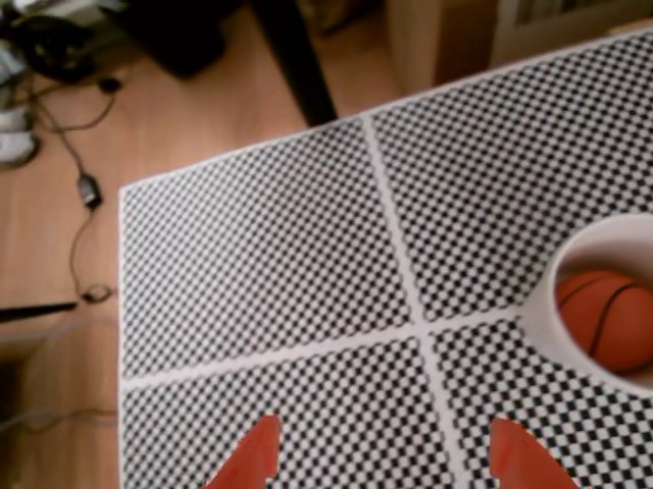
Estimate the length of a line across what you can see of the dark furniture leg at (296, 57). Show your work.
Actual size ≈ 3.1 cm
Endpoints: (279, 66), (313, 50)
Size in the image = √((313 - 279)² + (66 - 50)²) = 38 px
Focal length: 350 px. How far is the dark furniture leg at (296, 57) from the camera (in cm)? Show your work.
Distance = focal length × actual size / size in the image = 350 × 3.1 / 38 = 28.6 cm
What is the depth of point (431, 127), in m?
0.318
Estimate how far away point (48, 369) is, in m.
0.926
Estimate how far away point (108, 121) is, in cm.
113.5
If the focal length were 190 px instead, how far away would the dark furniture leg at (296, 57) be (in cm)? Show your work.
Distance = focal length × actual size / size in the image = 190 × 3.1 / 38 = 15.5 cm
